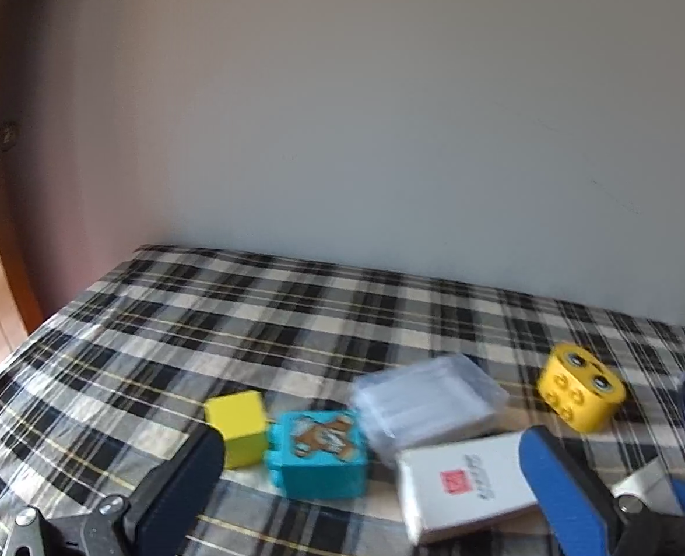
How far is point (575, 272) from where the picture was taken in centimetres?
32.7

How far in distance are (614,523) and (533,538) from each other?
11.0cm

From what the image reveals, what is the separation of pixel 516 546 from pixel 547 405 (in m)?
0.111

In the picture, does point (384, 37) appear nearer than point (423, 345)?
No

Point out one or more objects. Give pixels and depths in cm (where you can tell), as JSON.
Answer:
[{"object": "white box", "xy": [469, 483], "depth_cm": 12.7}, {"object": "plaid cloth", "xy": [178, 337], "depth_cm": 25.6}, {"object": "clear plastic case", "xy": [428, 401]}, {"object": "yellow cube", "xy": [239, 433], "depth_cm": 15.3}, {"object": "yellow face block", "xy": [580, 393], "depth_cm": 17.6}, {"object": "teal bear block", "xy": [320, 463], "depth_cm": 13.5}]

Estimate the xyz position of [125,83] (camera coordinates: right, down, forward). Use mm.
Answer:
(-278, -258, 344)

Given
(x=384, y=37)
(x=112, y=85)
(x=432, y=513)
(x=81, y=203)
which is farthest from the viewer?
(x=81, y=203)

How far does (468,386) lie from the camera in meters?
0.188

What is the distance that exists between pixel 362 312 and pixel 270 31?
0.298 meters

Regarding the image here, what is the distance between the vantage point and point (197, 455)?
8.0 cm

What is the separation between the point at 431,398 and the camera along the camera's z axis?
18.0cm

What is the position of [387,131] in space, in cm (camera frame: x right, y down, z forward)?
(4.1, -14.1, 31.9)

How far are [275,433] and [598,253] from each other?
359mm

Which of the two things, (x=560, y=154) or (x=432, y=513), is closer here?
(x=432, y=513)

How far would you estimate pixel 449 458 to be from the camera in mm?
139

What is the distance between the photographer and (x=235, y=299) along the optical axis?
310 millimetres

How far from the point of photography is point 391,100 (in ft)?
1.003

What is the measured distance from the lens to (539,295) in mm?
342
